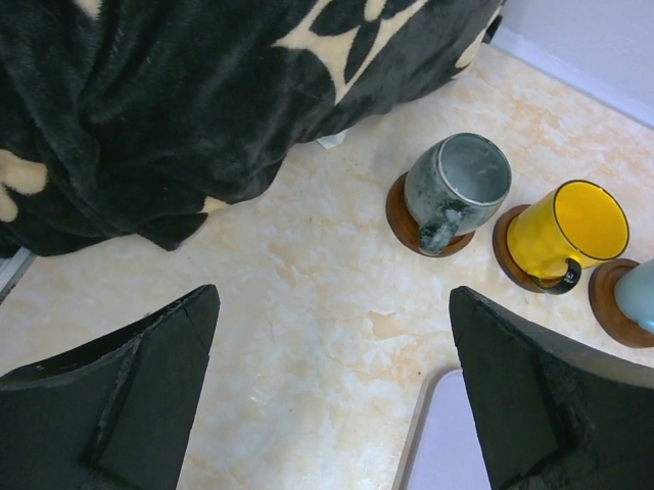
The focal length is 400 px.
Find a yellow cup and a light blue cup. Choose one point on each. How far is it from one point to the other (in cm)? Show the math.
Yellow cup: pixel (575, 230), depth ≈ 44.1 cm
Light blue cup: pixel (635, 290), depth ≈ 44.4 cm
Difference in the image plane ≈ 9.7 cm
Depth difference = 44.4 - 44.1 = 0.3 cm
Total distance = √(difference in the image plane² + depth difference²) = √(9.7² + 0.3²) = 9.7 cm
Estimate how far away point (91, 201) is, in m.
0.265
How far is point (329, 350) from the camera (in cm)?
38.6
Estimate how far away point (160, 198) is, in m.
0.304
